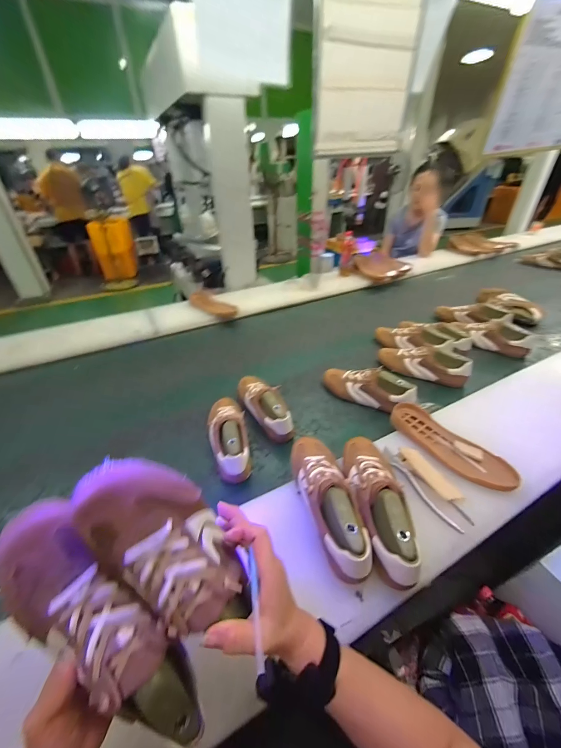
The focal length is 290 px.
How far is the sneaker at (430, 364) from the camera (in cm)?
91.2
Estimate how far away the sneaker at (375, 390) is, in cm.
83.7
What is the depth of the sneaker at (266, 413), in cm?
79.8
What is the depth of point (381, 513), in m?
0.46
